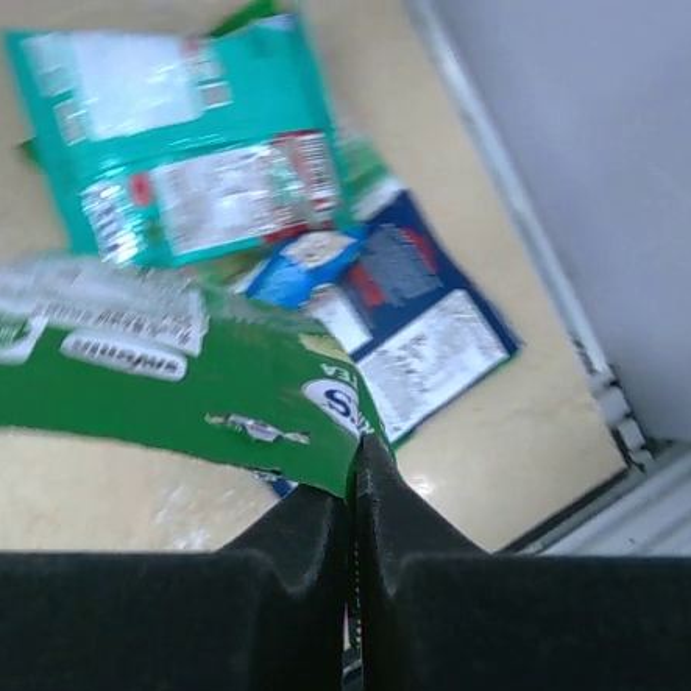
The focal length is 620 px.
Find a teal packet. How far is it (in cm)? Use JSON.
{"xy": [186, 152], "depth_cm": 33.6}
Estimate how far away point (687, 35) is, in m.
0.306
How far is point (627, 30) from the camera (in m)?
0.336
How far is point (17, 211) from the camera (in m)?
0.375
